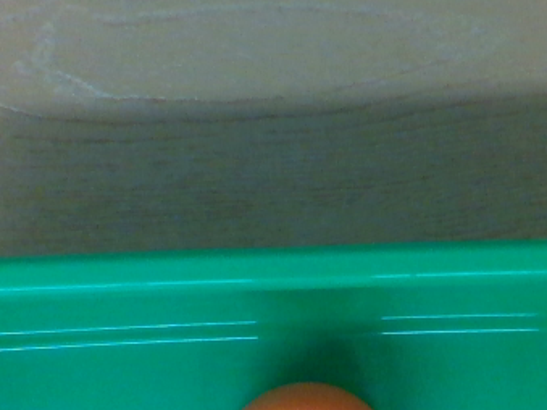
The depth of the spot at (x=421, y=71) is 0.441 meters.
The depth of the spot at (x=262, y=313) is 0.421 meters.
The depth of the spot at (x=420, y=16) is 0.443 meters.
The depth of the spot at (x=318, y=71) is 0.443 meters.
The depth of the spot at (x=217, y=315) is 0.418 meters.
The depth of the spot at (x=200, y=138) is 0.444 meters.
The spot at (x=121, y=234) is at a depth of 0.443 meters.
